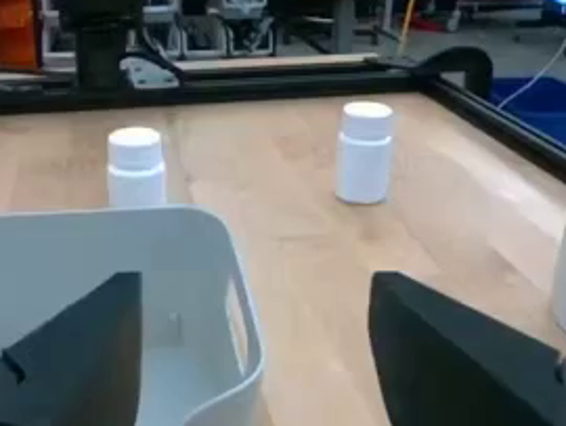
How long is the bottle at column 367, row 116 please?
(a) 0.08 metres
(b) 0.14 metres
a
The bottle at column 367, row 116 less wide than 0.06 metres?
(a) No
(b) Yes
b
